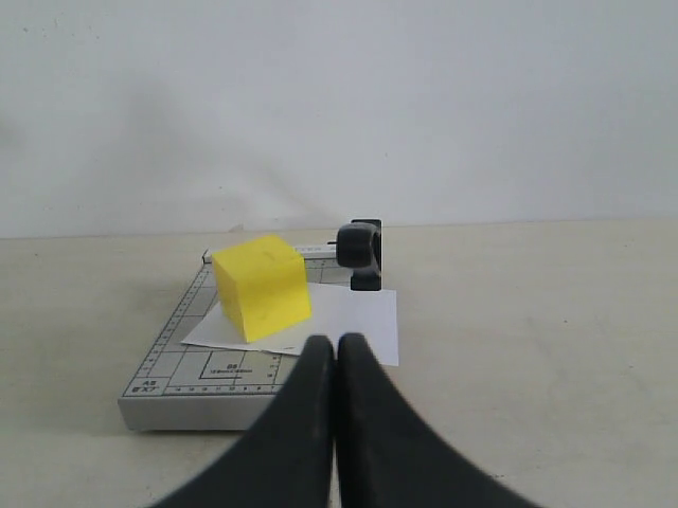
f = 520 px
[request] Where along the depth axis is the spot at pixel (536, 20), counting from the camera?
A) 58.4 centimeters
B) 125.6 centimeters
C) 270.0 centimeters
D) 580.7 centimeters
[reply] A) 58.4 centimeters
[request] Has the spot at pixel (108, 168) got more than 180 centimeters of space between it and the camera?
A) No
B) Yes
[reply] A) No
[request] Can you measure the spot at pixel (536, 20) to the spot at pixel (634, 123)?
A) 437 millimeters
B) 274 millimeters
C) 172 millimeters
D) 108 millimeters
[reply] C) 172 millimeters
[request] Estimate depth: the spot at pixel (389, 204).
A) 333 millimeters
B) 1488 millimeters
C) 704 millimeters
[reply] C) 704 millimeters
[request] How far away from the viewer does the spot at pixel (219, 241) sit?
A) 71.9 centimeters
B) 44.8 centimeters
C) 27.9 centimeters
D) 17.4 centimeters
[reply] A) 71.9 centimeters
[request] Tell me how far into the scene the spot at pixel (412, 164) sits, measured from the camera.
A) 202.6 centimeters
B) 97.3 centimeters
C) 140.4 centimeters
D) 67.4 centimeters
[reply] D) 67.4 centimeters
